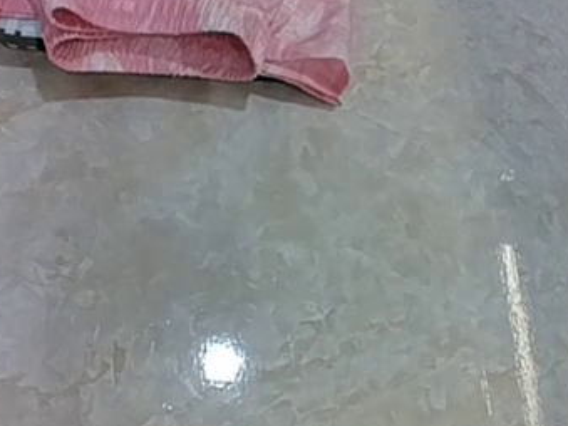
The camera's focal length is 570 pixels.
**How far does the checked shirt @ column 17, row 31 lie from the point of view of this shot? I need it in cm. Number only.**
38.8

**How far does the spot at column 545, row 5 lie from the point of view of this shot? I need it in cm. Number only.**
60.5

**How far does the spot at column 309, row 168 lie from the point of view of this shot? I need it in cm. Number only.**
43.3

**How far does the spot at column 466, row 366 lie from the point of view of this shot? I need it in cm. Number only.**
39.1

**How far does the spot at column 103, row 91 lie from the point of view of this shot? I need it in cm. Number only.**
42.2

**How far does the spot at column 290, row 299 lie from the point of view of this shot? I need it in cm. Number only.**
38.7

